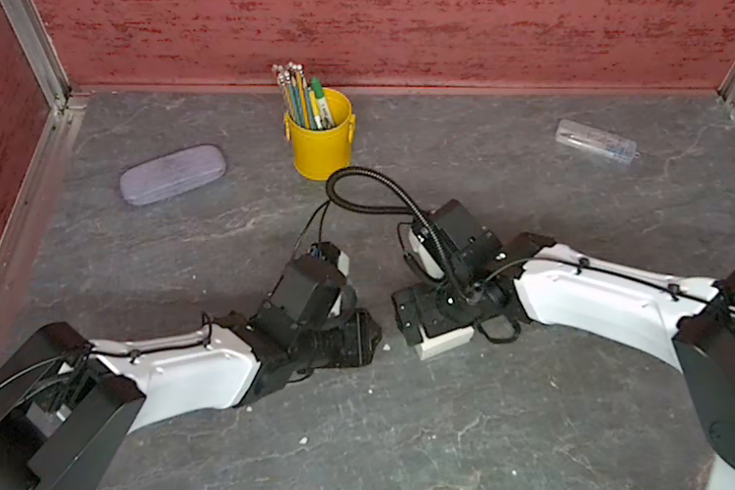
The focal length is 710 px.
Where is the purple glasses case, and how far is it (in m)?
(154, 178), 1.074 m
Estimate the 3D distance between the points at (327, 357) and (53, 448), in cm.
38.2
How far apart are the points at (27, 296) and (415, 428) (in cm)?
56.3
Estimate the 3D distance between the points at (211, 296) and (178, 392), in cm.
43.9
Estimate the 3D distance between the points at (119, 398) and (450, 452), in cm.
50.6
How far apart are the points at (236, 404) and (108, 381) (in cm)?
17.5
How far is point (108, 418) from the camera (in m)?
0.457
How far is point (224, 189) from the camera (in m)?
1.104
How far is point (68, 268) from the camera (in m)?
1.013
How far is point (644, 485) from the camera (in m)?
0.828
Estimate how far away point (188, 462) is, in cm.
84.6
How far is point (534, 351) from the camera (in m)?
0.940
